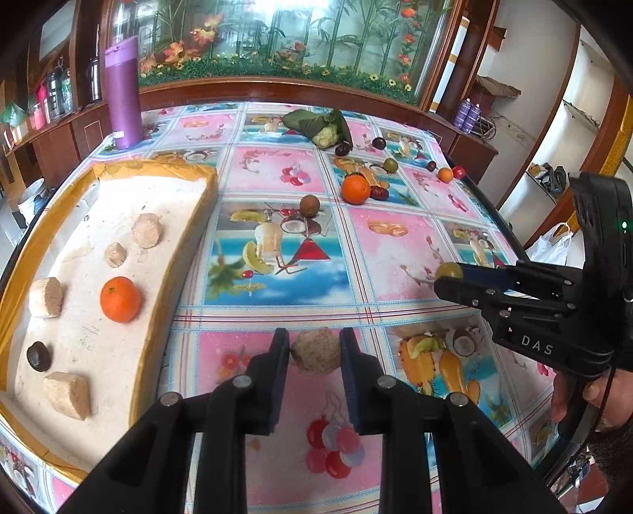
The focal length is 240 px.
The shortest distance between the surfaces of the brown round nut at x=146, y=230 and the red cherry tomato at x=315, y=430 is 197 millimeters.
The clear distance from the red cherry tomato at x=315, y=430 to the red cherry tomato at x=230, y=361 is 64 millimeters.
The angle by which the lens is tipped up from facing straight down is 42 deg.
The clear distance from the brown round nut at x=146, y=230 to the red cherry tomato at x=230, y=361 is 123 millimeters.
